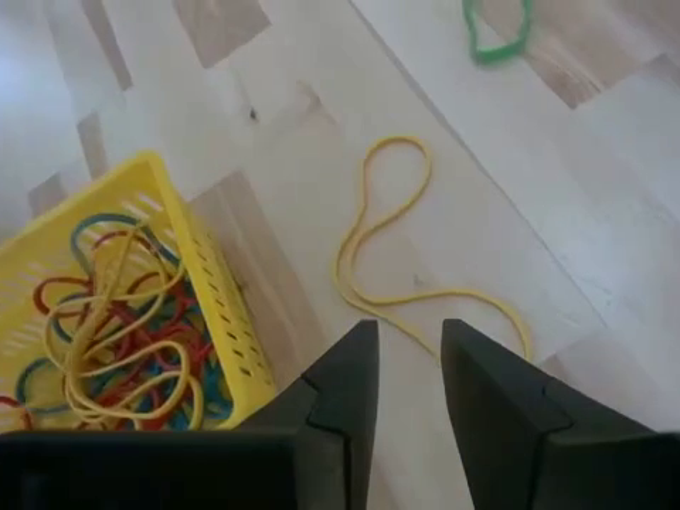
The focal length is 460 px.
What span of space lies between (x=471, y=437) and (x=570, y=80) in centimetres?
17.1

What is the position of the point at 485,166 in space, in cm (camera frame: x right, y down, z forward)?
(6.2, -3.8, 19.3)

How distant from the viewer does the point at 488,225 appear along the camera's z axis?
184 millimetres

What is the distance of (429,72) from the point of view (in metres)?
0.217

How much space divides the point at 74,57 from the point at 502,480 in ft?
1.170

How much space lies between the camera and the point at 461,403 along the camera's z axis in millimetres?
89

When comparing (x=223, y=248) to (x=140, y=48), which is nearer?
(x=223, y=248)

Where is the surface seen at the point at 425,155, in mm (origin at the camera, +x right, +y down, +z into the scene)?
(38, -44, 203)

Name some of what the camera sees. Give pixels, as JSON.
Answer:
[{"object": "yellow rubber band", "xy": [356, 242]}, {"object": "thin floppy rubber bands", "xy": [111, 353]}]

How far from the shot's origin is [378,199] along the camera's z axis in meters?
0.204

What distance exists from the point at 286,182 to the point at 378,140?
1.89 inches

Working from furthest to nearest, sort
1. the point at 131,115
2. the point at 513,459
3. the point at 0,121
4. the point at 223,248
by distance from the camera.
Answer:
the point at 0,121 > the point at 131,115 > the point at 223,248 > the point at 513,459

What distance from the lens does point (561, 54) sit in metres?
0.197

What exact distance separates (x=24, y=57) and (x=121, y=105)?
0.113 metres

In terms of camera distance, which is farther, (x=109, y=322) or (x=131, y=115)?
(x=131, y=115)

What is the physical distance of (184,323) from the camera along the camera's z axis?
204 millimetres

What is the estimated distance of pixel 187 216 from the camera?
177 mm

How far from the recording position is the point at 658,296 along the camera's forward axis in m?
0.155
